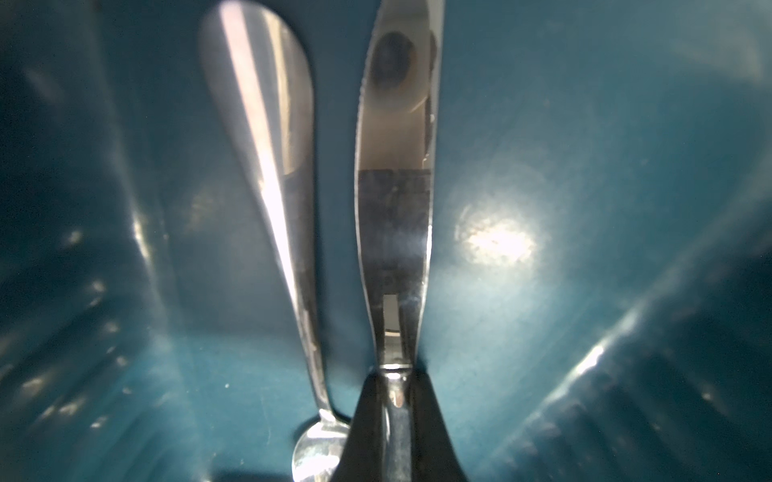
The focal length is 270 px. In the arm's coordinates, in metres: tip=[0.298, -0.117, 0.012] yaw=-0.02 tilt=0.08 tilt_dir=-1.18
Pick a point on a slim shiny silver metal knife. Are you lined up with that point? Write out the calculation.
Slim shiny silver metal knife: at (382, 96)
Going straight down, the gripper lands at: (387, 384)
Error right in the picture ≈ -0.001 m
Error up in the picture ≈ 0.087 m
Picture right, in the arm's axes = (cos(yaw), sin(yaw)) = (cos(-0.02), sin(-0.02)) = (1.000, -0.020)
Picture up, in the arm's axes = (-sin(yaw), cos(yaw)) = (0.020, 1.000)
Move = error right × picture right + error up × picture up = -0.001 × (1.000, -0.020) + 0.087 × (0.020, 1.000) = (0.001, 0.087) m
Goal = tip + move = (0.298, -0.117) + (0.001, 0.087) = (0.299, -0.030) m
Length of the move = √(0.001² + 0.087²) = 0.087 m
Lined up (within 0.02 m)? 0.087 ≥ 0.02, so no
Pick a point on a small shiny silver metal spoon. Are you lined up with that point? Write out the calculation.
Small shiny silver metal spoon: at (253, 57)
Going straight down, the gripper lands at: (387, 384)
Error right in the picture ≈ -0.022 m
Error up in the picture ≈ 0.093 m
Picture right, in the arm's axes = (cos(yaw), sin(yaw)) = (cos(-0.02), sin(-0.02)) = (1.000, -0.020)
Picture up, in the arm's axes = (-sin(yaw), cos(yaw)) = (0.020, 1.000)
Move = error right × picture right + error up × picture up = -0.022 × (1.000, -0.020) + 0.093 × (0.020, 1.000) = (-0.020, 0.093) m
Goal = tip + move = (0.298, -0.117) + (-0.020, 0.093) = (0.278, -0.024) m
Length of the move = √((-0.020)² + 0.093²) = 0.095 m
Lined up (within 0.02 m)? 0.095 ≥ 0.02, so no
